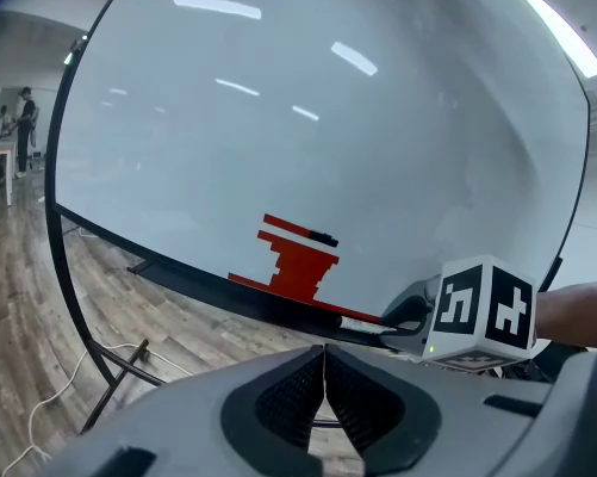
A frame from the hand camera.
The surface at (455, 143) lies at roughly 0.172 meters from the camera.
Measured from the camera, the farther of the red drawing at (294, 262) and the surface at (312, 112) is the red drawing at (294, 262).
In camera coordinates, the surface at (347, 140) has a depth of 0.184 meters.
